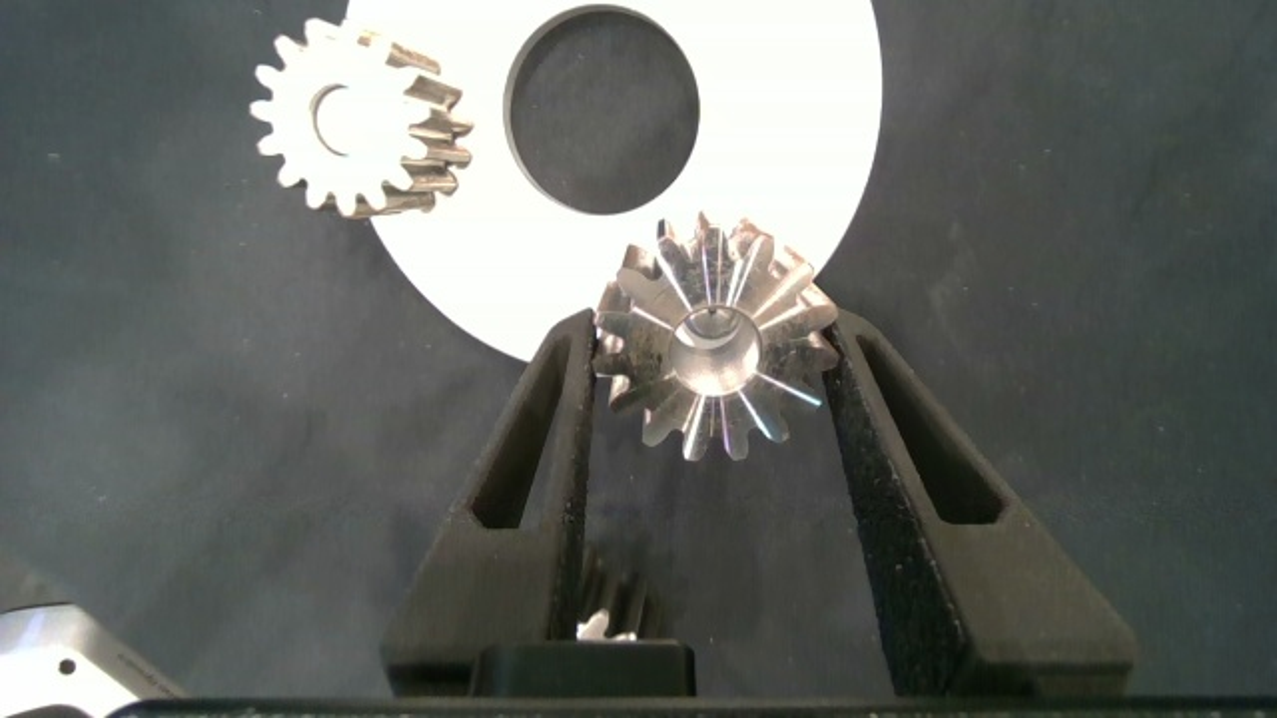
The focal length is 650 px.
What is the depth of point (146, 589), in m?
0.23
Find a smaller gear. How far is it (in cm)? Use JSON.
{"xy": [356, 110], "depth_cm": 14.7}
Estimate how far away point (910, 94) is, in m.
0.16
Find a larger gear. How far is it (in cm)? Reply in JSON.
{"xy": [715, 312], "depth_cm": 10.6}
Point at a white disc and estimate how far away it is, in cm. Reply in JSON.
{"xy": [507, 258], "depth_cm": 17.9}
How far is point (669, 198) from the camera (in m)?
0.17
